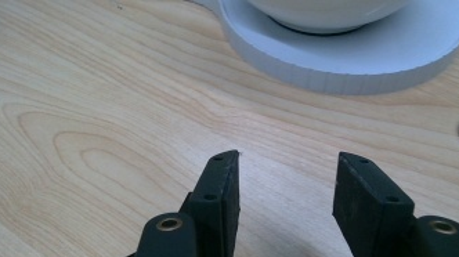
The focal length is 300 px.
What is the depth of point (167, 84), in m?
0.18
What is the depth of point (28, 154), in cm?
15.5
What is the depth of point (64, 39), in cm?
20.7
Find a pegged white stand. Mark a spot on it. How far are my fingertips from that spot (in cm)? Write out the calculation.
Where the fingertips would meet: at (287, 183), depth ≈ 11.2 cm
Pegged white stand: at (383, 58), depth ≈ 17.0 cm
Ahead = object depth - fingertip depth = 17.0 - 11.2 = 5.8 cm
Right of the fingertips ≈ 5.9 cm
Down from the fingertips ≈ -6.7 cm
Distance = √(ahead² + right² + down²) = √(5.8² + 5.9² + (-6.7)²) = 10.6 cm
